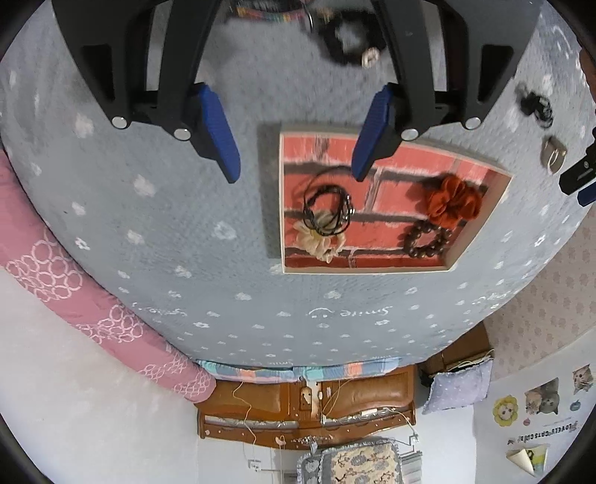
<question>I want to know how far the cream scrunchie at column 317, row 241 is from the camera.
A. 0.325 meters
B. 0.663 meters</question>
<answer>A</answer>
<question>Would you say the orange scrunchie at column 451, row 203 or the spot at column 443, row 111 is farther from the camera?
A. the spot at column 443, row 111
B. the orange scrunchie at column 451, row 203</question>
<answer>B</answer>
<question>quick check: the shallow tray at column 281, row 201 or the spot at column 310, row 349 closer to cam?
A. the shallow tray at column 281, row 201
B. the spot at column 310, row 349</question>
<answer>A</answer>
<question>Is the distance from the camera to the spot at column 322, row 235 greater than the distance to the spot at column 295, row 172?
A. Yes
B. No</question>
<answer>A</answer>
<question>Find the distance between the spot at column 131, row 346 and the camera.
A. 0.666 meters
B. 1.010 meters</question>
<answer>A</answer>
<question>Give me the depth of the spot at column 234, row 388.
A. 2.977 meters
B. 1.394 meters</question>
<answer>B</answer>
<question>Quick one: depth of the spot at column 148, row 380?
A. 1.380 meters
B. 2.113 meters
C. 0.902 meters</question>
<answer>C</answer>
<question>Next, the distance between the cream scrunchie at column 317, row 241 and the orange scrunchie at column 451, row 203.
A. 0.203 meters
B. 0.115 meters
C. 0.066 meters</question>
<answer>A</answer>
